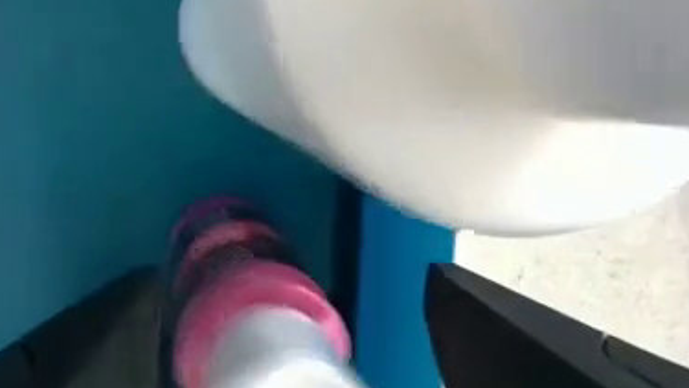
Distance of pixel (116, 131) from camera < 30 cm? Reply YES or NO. YES
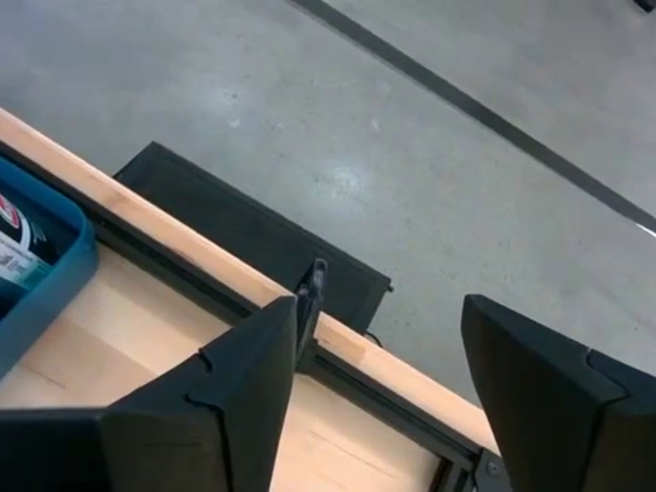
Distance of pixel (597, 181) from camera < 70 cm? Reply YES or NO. NO
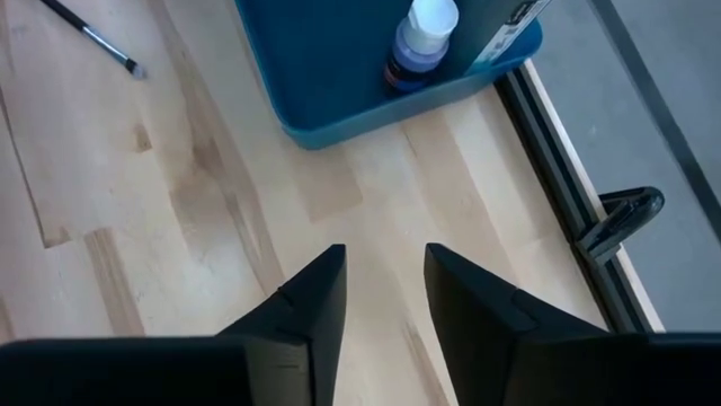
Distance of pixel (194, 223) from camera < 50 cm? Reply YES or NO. YES
